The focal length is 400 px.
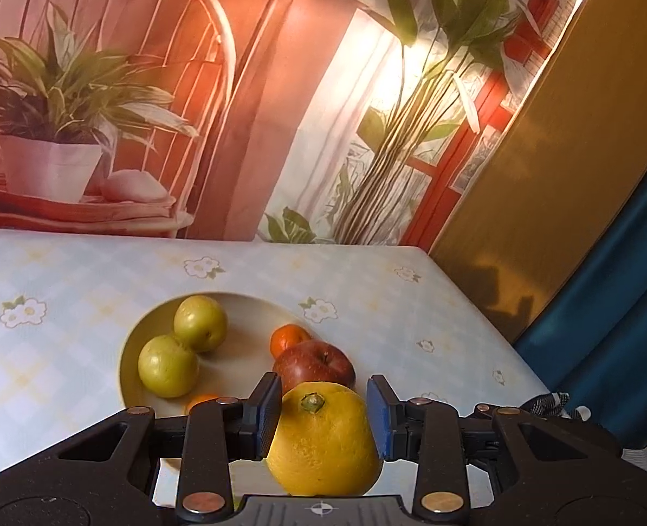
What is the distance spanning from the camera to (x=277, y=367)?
0.300 metres

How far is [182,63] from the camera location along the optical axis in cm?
40.3

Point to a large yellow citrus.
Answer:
[325,451]

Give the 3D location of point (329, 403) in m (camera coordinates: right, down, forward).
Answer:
(0.002, 0.054, 0.150)

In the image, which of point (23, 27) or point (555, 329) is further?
point (555, 329)

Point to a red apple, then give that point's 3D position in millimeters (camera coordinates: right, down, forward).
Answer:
(316,364), at (-5, 74, 291)

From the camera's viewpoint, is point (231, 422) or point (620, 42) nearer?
point (231, 422)

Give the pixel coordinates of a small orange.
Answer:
(290, 341)

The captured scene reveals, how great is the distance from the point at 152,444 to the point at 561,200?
32.63 inches

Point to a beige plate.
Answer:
(130, 354)

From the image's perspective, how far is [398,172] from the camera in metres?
0.657

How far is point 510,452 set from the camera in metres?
0.070

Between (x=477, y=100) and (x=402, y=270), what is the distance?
12.61 inches

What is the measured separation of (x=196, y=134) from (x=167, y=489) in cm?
40.1

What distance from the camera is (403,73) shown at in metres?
0.535

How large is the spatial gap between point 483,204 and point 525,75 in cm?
27.2

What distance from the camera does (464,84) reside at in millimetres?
581

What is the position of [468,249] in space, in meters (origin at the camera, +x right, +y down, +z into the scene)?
(0.302, -0.030, 0.814)

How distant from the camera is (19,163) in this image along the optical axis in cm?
38.1

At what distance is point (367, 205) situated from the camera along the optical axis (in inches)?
26.71

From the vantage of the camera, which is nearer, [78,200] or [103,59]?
[103,59]
